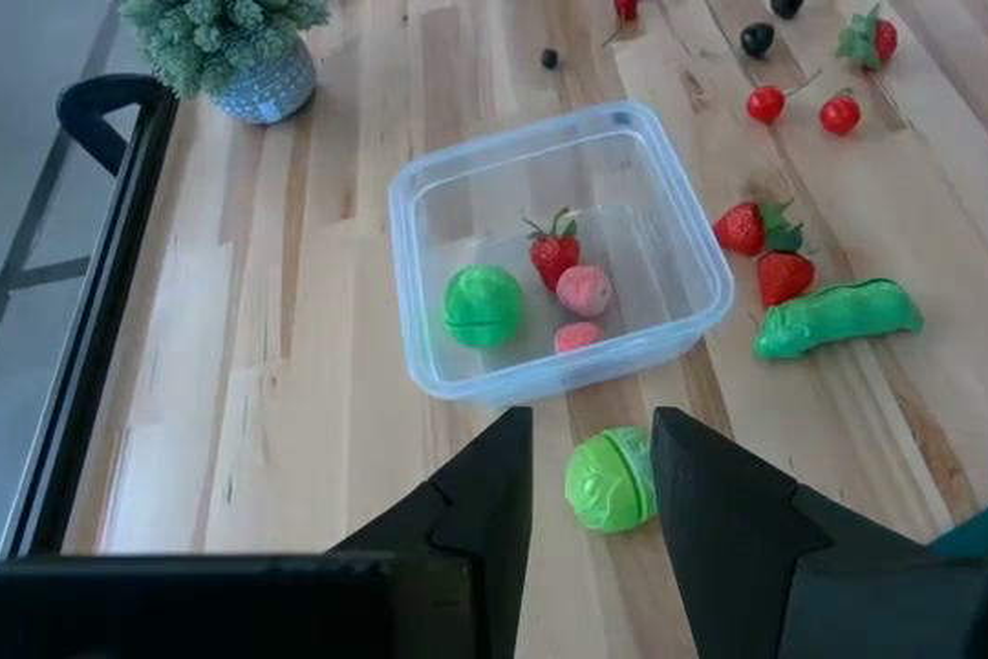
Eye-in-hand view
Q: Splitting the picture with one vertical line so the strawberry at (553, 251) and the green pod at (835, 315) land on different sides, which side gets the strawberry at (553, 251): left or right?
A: left
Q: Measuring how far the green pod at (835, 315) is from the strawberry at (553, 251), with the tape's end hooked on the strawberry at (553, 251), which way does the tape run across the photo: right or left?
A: right
